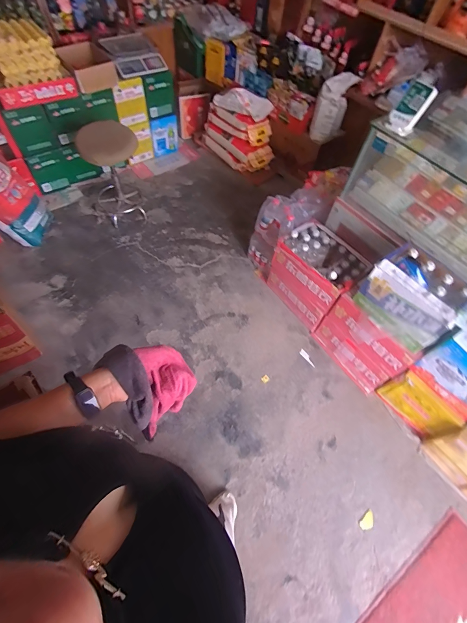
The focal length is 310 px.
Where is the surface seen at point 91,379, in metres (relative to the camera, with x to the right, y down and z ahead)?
(-0.215, 0.104, 0.463)

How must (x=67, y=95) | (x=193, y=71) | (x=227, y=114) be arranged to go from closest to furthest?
1. (x=67, y=95)
2. (x=227, y=114)
3. (x=193, y=71)

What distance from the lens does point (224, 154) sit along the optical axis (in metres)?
2.114

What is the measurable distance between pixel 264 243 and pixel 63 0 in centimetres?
183.2

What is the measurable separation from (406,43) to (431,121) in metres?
0.706

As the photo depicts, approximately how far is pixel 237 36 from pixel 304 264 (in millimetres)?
1673

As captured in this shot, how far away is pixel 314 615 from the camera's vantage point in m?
1.051

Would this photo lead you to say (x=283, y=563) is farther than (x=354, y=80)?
No

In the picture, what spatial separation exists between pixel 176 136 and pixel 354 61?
1.235 meters

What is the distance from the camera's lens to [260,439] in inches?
52.45

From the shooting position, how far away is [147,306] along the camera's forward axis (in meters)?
1.633

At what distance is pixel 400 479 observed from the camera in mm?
1279

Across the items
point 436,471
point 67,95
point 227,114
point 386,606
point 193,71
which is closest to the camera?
point 386,606

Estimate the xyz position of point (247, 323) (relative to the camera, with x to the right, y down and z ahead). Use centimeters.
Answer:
(7.4, 6.2, 162.0)

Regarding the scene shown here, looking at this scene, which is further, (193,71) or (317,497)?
(193,71)

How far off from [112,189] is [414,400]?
6.597 ft

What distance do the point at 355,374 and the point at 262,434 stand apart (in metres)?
0.531

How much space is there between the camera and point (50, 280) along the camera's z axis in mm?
1637

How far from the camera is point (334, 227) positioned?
145.9cm

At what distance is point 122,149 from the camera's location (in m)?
1.512

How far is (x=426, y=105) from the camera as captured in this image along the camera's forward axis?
1004 mm

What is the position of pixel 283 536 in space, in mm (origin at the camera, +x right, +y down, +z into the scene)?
(190, 859, 1167)

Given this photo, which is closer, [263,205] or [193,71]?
[263,205]
